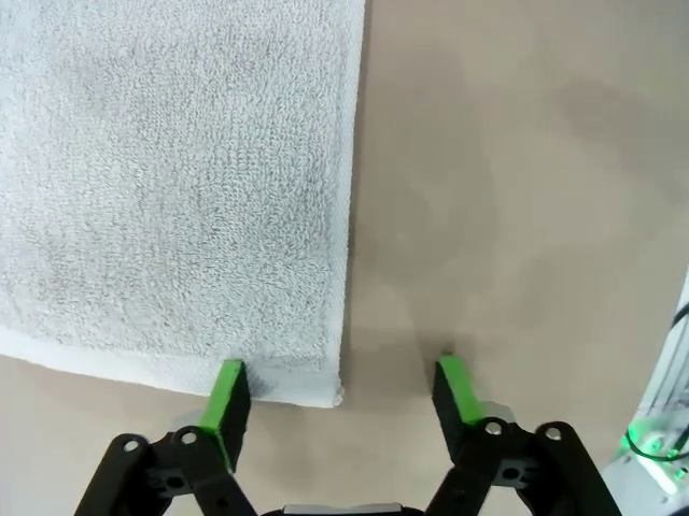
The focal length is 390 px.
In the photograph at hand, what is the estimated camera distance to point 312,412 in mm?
152

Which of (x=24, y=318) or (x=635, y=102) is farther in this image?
(x=24, y=318)

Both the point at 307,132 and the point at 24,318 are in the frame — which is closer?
the point at 307,132

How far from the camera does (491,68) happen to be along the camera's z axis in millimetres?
110

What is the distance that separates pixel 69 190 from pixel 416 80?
13.2cm

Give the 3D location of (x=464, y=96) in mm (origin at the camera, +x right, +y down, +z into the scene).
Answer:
(39, -54, 113)

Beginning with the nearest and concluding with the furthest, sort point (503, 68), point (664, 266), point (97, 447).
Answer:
point (503, 68)
point (664, 266)
point (97, 447)

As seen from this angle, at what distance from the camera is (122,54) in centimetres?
10.7

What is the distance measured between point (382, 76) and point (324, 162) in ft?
0.109

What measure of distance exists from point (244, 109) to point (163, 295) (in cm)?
7.3

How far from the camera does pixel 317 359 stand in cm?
14.3

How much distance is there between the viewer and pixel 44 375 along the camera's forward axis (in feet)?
0.495

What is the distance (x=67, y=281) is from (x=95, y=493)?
0.098m

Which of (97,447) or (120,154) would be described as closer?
(120,154)

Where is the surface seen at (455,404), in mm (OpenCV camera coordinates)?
(34, 42, 110)

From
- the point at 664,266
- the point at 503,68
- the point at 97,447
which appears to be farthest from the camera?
the point at 97,447

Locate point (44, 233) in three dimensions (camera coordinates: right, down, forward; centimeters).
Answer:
(-12.3, -1.3, 12.7)

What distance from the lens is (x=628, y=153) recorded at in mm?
117

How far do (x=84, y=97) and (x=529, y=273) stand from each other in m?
0.176

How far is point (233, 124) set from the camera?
0.116 meters

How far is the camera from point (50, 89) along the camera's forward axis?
10.9 cm

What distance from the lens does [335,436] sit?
0.511ft

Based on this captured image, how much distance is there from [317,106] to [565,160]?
0.087 m
